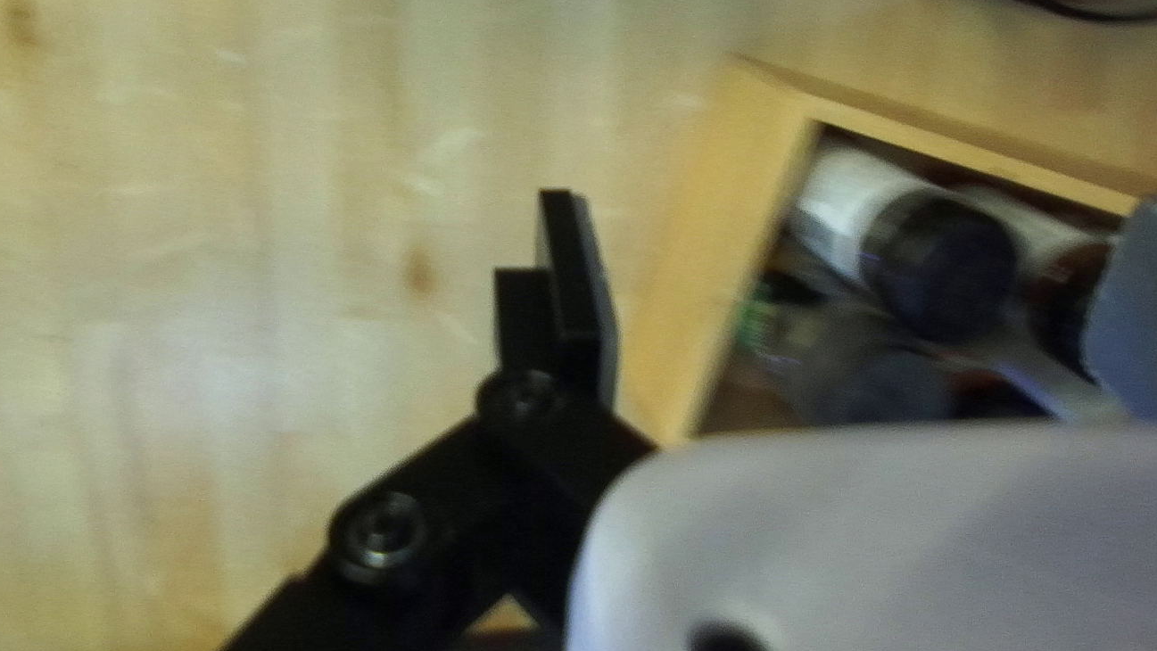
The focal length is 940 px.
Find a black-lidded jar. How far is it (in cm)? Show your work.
Location: (901, 236)
Opposite edges: (798, 197), (1007, 298)
Apparent size = sqrt((1007 - 798)^2 + (298 - 197)^2) = 232 px
True size: about 7.6 cm
Depth = focal length * true size / apparent size = 940 * 7.6 / 232 = 30.8 cm
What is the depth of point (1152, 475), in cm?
8.5
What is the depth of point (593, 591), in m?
0.083
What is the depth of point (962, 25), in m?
0.387
